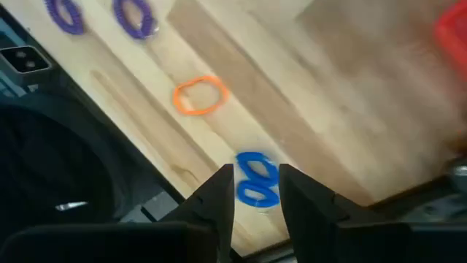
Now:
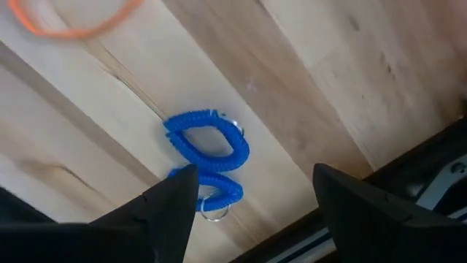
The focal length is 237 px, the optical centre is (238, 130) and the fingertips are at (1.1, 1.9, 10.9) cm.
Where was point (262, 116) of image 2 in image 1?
[291, 157]
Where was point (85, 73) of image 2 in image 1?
[202, 130]
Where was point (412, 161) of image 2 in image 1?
[400, 199]
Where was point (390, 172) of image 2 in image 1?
[385, 204]
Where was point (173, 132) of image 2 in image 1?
[240, 161]
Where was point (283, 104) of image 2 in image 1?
[303, 151]
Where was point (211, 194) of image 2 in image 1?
[260, 198]
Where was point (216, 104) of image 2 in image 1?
[263, 149]
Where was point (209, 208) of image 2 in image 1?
[260, 206]
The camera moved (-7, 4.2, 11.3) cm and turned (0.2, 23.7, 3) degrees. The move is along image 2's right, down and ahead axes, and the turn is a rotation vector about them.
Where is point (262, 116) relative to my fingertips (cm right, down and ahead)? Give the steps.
In image 1: (291, 157)
Lens distortion: small
With the camera's turn undone = (291, 157) rotated by (-0.2, -23.7, -3) degrees = (193, 157)
Shift in x = 193 - 262 = -69 px
Pixels from centre = 193 - 238 = -45 px
Depth = (focal length * move right - pixels from centre * move ahead) / shift = (237 * (-7) - (-45) * 11.3) / (-69) = (-1659 - (-508.5)) / (-69) = -1150.5 / (-69) = 16.7 cm
Right of the camera = (x - centre x) * depth / focal length = (262 - 238) * 16.7 / 237 = 1.7 cm
Down from the camera = (y - centre y) * depth / focal length = (116 - 130) * 16.7 / 237 = -1.0 cm
Offset = (right, down, depth) - fingertips = (1.7, -1.0, 16.7) - (1.1, 1.9, 10.9) = (0.6, -2.9, 5.8) cm
Would the fingertips close on that exact spot? no
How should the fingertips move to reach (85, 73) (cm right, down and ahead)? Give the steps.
In image 1: (202, 130)
Lens distortion: small
With the camera's turn undone = (202, 130) rotated by (-0.2, -23.7, -3) degrees = (88, 136)
Shift in y = 136 - 73 = 63 px
Pixels from centre = 136 - 130 = 6 px
Depth = (focal length * move down - pixels from centre * move ahead) / shift = (237 * 4.2 - 6 * 11.3) / 63 = (995.4 - 67.8) / 63 = 927.6 / 63 = 14.7 cm
Right of the camera = (x - centre x) * depth / focal length = (85 - 238) * 14.7 / 237 = -9.5 cm
Down from the camera = (y - centre y) * depth / focal length = (73 - 130) * 14.7 / 237 = -3.5 cm
Offset = (right, down, depth) - fingertips = (-9.5, -3.5, 14.7) - (1.1, 1.9, 10.9) = (-10.6, -5.4, 3.8) cm
Would the fingertips close on that exact spot? no
